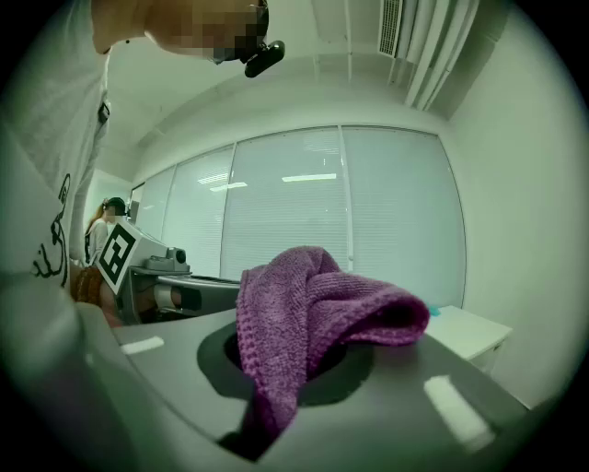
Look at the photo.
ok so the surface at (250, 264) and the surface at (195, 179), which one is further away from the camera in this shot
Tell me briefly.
The surface at (195, 179) is the farther one.
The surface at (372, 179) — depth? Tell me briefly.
The camera is 1000 millimetres from the surface at (372, 179).
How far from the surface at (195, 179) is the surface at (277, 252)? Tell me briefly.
Approximately 1407 millimetres.
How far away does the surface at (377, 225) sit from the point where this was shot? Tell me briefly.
Approximately 952 millimetres.
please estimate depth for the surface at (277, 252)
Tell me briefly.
I'd estimate 1108 millimetres.
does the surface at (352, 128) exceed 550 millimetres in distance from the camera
yes
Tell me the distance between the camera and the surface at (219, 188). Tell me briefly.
Depth: 1336 millimetres.
